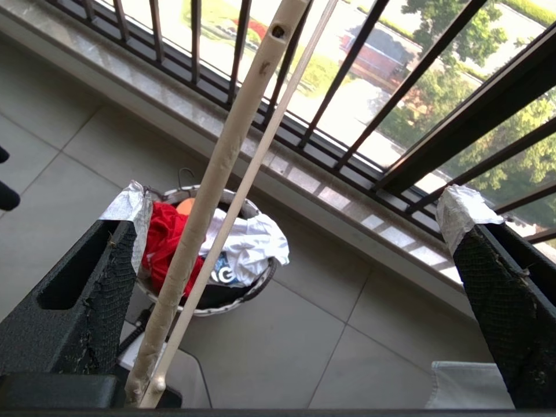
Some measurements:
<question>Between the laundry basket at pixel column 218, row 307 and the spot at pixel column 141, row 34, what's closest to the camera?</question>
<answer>laundry basket at pixel column 218, row 307</answer>
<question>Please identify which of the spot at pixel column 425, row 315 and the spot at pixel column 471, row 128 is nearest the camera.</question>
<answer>spot at pixel column 471, row 128</answer>
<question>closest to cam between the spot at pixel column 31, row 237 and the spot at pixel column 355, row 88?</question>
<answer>spot at pixel column 355, row 88</answer>
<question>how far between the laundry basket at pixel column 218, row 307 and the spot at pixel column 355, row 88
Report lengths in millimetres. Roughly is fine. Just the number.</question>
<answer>629</answer>
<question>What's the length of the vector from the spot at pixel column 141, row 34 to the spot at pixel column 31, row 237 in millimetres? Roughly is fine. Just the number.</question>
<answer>746</answer>
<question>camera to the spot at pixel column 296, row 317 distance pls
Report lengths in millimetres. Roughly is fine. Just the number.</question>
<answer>1292</answer>
